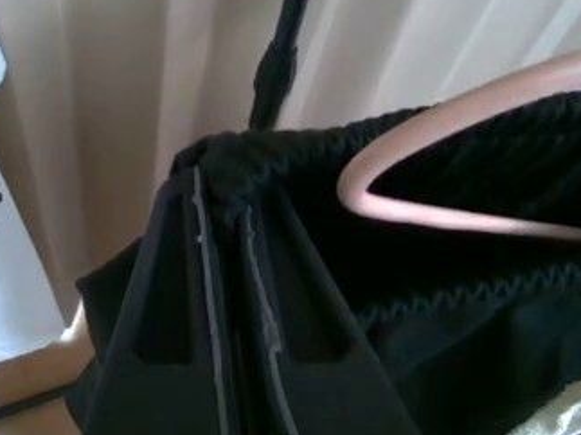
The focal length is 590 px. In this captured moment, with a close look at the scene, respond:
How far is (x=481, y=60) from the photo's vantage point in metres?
0.99

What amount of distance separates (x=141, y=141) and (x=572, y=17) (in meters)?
0.69

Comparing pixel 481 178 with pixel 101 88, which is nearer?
pixel 481 178

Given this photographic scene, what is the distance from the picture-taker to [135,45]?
0.72 meters

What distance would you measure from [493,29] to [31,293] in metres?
0.78

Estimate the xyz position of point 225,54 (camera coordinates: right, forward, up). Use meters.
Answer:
(-0.088, 0.782, 0.219)

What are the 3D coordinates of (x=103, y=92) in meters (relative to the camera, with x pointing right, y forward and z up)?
(-0.250, 0.753, 0.169)

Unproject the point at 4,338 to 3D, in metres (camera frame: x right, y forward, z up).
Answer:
(-0.390, 0.746, -0.168)

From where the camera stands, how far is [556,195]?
0.18m

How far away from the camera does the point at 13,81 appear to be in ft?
2.01

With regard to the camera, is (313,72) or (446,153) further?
(313,72)

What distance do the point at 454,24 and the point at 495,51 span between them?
0.385 ft

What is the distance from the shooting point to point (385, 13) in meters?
0.83

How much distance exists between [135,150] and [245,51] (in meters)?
0.23

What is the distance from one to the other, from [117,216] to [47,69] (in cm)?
37.0

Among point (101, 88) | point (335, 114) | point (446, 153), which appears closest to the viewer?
point (446, 153)

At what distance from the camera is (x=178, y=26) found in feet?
2.37

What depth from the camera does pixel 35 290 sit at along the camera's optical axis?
2.350ft

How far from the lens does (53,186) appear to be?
79.8 cm

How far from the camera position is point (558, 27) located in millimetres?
997

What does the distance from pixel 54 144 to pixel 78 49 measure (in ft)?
0.46

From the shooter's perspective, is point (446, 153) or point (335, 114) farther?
point (335, 114)

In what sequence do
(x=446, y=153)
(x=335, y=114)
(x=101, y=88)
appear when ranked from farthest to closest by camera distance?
(x=335, y=114) > (x=101, y=88) > (x=446, y=153)
